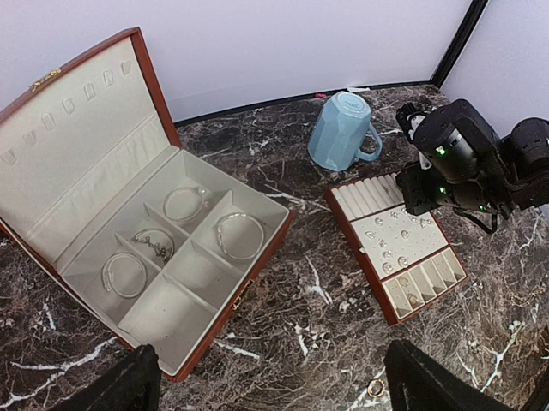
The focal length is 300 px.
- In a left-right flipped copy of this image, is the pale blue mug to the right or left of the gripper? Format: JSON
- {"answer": "left"}
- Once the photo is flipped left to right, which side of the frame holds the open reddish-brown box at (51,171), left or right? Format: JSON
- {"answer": "right"}
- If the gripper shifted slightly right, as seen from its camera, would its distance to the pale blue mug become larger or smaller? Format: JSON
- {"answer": "smaller"}
